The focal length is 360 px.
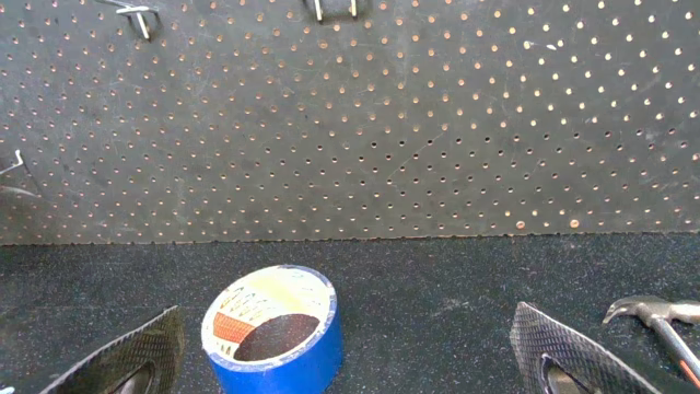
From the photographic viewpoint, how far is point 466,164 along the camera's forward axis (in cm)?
33.0

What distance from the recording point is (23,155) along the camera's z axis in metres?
0.38

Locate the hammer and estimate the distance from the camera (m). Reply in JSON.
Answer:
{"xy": [656, 319], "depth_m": 0.246}

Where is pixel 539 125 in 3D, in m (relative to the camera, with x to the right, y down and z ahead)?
(0.165, -0.065, 0.306)

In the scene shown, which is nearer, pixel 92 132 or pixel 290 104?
pixel 290 104

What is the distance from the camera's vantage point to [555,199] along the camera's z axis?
337mm

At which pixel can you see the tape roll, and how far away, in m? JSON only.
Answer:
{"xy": [275, 329], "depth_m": 0.287}

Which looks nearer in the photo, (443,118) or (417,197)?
(443,118)

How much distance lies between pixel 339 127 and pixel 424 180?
0.09m

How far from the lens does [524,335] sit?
0.09 metres

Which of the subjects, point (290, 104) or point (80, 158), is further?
point (80, 158)

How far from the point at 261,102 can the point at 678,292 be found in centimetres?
37.7

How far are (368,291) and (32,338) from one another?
0.29 m

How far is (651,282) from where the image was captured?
29.2 centimetres

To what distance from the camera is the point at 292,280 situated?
0.898 ft

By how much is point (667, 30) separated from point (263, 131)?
33.0cm

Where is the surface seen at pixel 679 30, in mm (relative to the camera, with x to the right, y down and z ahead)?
(245, -126, 263)

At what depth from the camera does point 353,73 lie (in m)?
0.30

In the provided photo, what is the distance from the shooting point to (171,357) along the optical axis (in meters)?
0.09
